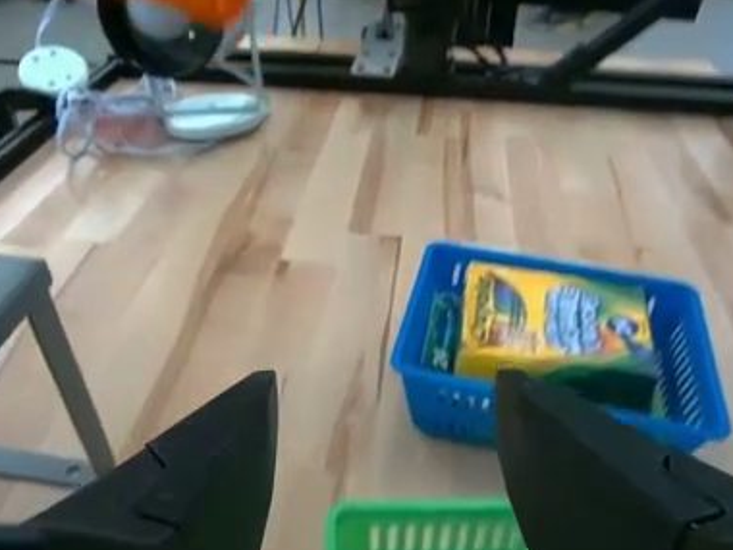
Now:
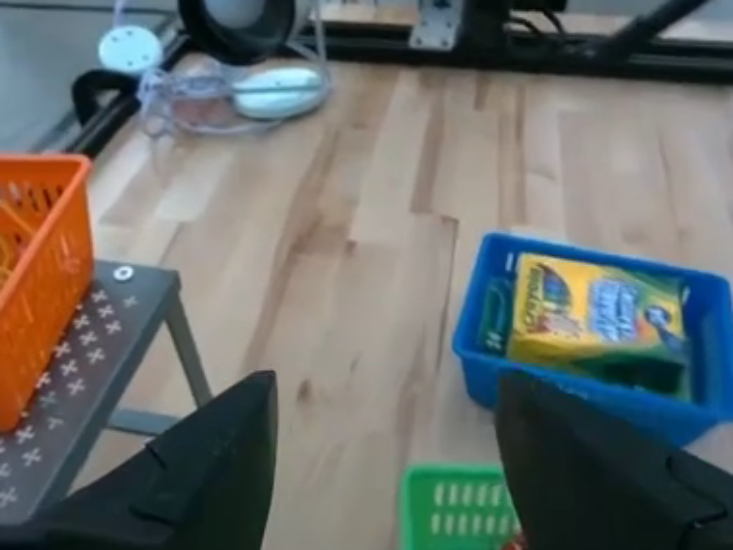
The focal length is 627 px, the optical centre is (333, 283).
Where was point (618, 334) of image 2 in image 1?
[580, 347]
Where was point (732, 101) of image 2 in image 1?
[677, 127]
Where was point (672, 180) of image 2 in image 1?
[624, 199]
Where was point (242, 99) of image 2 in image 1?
[172, 120]
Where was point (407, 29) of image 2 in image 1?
[349, 59]
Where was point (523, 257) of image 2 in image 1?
[472, 266]
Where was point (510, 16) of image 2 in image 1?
[453, 44]
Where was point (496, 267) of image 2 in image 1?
[442, 278]
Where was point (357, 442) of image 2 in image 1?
[282, 483]
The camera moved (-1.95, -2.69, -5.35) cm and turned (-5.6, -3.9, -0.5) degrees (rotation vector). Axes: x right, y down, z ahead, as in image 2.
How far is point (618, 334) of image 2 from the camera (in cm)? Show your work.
Match in image 1: (580, 347)
Lens distortion: small
Without the rotation = (580, 347) rotated by (5.6, 3.9, 0.5) degrees = (629, 289)
Shift in y = 289 - 334 = -45 px
Pixels from centre = 289 - 283 = 6 px
Depth = (focal length * move down - pixels from centre * move ahead) / shift = (627 * (-2.69) - 6 * (-5.35)) / (-45) = (-1686.63 - (-32.1)) / (-45) = -1654.53 / (-45) = 36.8 cm
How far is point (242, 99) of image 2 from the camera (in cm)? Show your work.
Match in image 1: (172, 120)
Lens distortion: small
Without the rotation = (172, 120) rotated by (5.6, 3.9, 0.5) degrees = (214, 54)
Shift in y = 54 - 99 = -45 px
Pixels from centre = 54 - 283 = -229 px
Depth = (focal length * move down - pixels from centre * move ahead) / shift = (627 * (-2.69) - (-229) * (-5.35)) / (-45) = (-1686.63 - 1225.15) / (-45) = -2911.78 / (-45) = 64.7 cm
